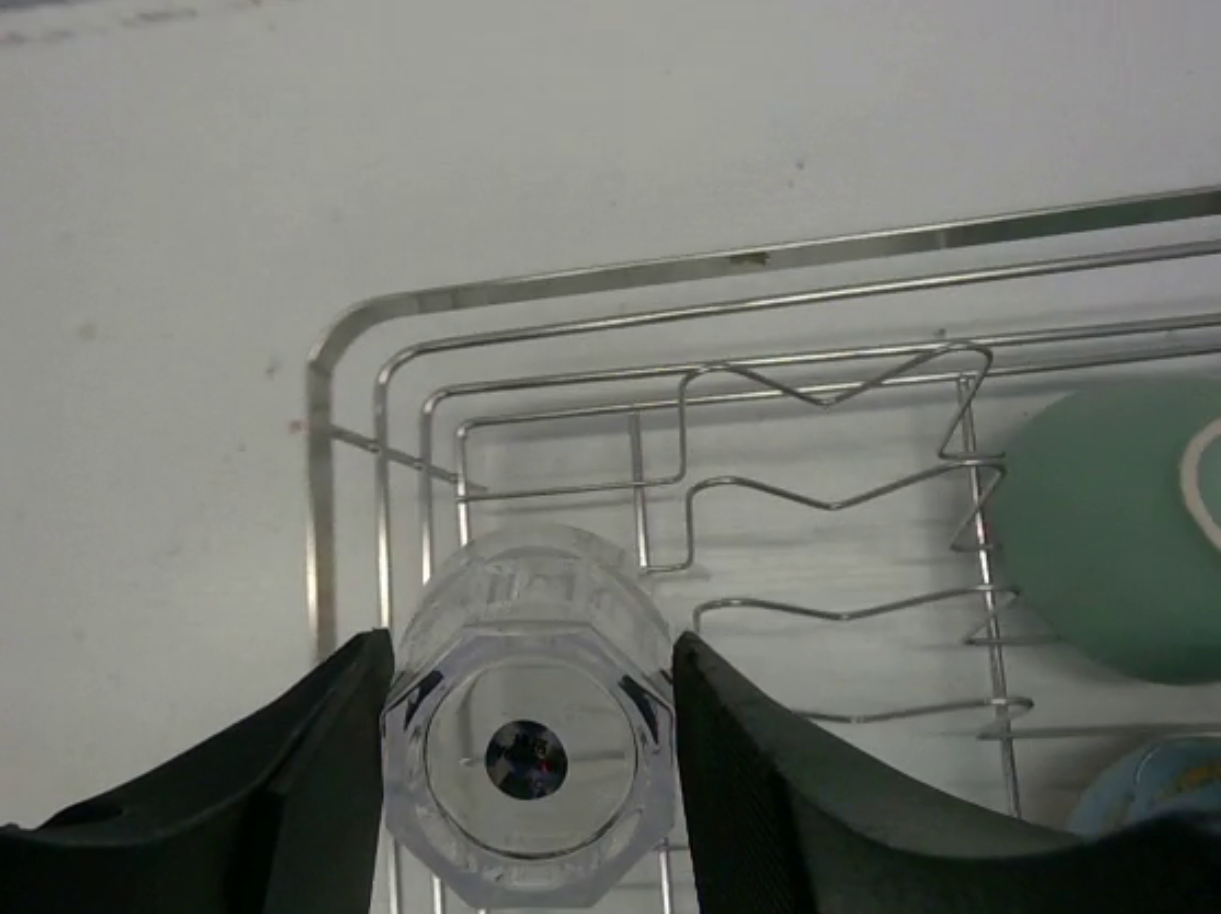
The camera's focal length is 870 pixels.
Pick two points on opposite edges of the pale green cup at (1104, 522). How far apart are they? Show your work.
Actual size ≈ 8.2 cm
Opposite edges: (1104, 384), (1104, 663)
Apparent size = 663 − 384 = 279 px
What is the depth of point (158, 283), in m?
0.365
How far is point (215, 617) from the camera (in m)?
0.344
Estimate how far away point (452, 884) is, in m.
0.132
